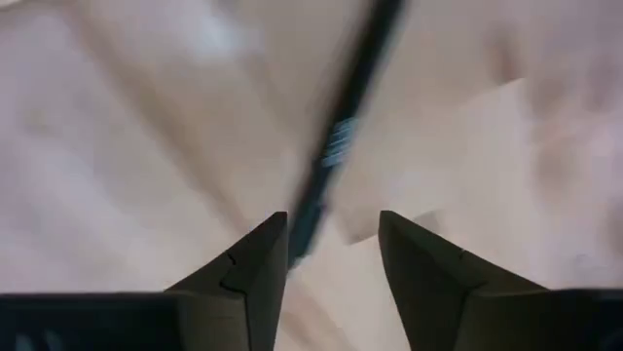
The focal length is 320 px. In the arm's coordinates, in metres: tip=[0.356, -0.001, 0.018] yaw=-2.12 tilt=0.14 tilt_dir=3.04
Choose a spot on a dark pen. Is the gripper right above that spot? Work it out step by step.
Dark pen: at (335, 146)
Spot straight below the gripper: (332, 190)
Offset right in the picture ≈ -0.001 m
Offset up in the picture ≈ 0.022 m
Picture right, in the arm's axes = (cos(yaw), sin(yaw)) = (cos(-2.12), sin(-2.12)) = (-0.522, -0.853)
Picture up, in the arm's axes = (-sin(yaw), cos(yaw)) = (0.853, -0.522)
Move = offset right · picture right + offset up · picture up = -0.001 · (-0.522, -0.853) + 0.022 · (0.853, -0.522) = (0.019, -0.011) m
New position = tip + move = (0.356, -0.001) + (0.019, -0.011) = (0.375, -0.012) m
Distance to move = √(0.019² + (-0.011)²) = 0.022 m
Lined up (within 0.02 m)? 0.022 ≥ 0.02, so no
